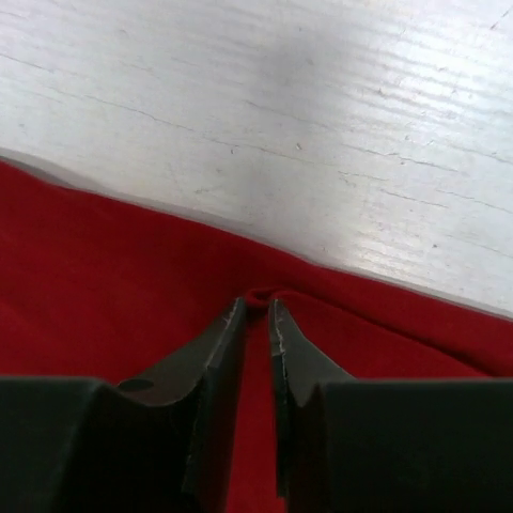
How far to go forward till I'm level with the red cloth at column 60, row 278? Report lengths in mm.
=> 24 mm
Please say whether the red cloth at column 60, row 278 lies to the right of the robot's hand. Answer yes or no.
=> No
